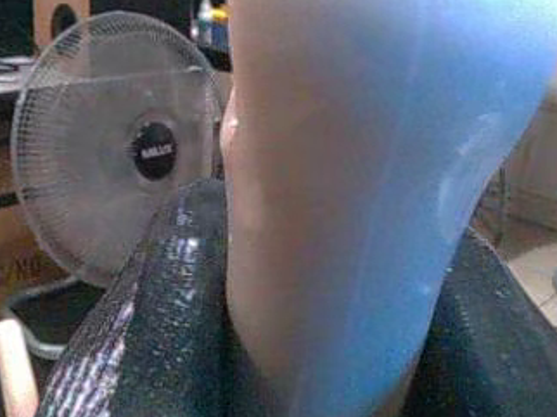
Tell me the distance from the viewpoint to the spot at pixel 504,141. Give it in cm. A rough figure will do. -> 6 cm
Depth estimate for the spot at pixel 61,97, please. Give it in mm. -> 1036 mm
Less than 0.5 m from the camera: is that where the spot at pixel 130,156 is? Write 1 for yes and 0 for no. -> 0
